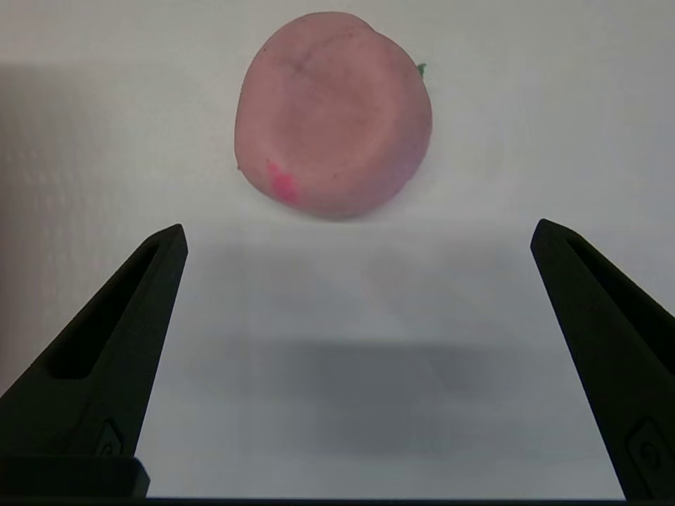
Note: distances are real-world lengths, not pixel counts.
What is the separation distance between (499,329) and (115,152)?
190 millimetres

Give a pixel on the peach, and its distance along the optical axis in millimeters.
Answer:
[333, 113], 151 millimeters

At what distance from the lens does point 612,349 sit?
0.092 meters

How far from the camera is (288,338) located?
205 mm

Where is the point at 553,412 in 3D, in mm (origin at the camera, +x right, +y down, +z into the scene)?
(98, 72, 210)

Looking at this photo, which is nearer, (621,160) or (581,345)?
(581,345)

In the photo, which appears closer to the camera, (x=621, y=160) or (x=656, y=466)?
(x=656, y=466)

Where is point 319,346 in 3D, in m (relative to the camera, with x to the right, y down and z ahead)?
(-0.008, 0.043, 0.206)

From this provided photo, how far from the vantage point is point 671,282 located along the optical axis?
8.15 inches

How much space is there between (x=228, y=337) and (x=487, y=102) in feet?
0.510

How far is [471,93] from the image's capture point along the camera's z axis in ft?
0.658

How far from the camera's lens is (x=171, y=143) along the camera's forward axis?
19.9 centimetres

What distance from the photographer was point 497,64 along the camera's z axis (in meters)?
0.200

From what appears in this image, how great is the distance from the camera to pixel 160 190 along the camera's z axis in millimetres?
200

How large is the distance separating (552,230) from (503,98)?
0.339ft

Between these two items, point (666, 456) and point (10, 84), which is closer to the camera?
point (666, 456)

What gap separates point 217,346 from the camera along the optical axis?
0.205 meters

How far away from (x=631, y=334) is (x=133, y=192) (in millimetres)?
190
